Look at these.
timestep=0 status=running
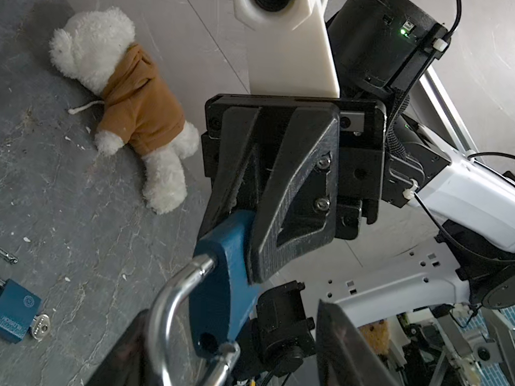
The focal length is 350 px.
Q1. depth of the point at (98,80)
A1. approximately 48.9 cm

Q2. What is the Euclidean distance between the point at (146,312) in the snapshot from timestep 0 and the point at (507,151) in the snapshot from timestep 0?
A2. approximately 80.5 cm

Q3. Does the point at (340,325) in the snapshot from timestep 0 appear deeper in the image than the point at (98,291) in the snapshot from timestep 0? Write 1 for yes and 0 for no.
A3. 0

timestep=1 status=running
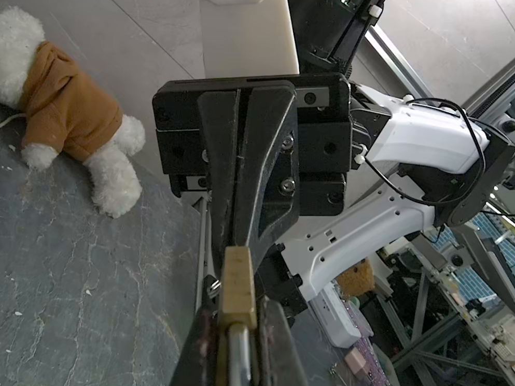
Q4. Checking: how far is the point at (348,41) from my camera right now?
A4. approximately 24.2 cm

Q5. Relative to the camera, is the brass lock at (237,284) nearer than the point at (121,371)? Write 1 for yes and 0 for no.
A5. 1

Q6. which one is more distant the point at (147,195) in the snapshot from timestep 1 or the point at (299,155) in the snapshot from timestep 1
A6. the point at (147,195) in the snapshot from timestep 1

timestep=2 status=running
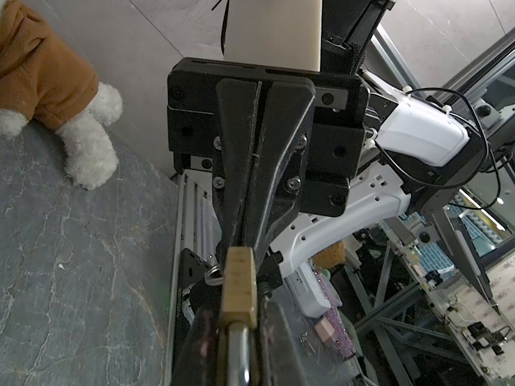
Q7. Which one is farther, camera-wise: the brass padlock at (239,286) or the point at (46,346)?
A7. the point at (46,346)

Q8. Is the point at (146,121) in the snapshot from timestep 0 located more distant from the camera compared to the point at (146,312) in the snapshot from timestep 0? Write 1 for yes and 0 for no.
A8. 1

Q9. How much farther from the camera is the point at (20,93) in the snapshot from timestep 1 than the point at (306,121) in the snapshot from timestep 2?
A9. 28.7 cm

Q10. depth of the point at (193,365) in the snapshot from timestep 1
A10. approximately 7.6 cm

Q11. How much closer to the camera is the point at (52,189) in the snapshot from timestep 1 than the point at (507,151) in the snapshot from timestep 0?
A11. 25.0 cm

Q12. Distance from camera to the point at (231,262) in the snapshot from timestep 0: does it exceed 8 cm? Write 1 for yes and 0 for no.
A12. 1

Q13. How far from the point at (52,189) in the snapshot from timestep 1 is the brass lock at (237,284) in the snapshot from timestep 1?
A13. approximately 44.7 cm

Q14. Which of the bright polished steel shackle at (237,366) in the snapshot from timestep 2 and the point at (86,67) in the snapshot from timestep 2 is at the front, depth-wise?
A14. the bright polished steel shackle at (237,366) in the snapshot from timestep 2

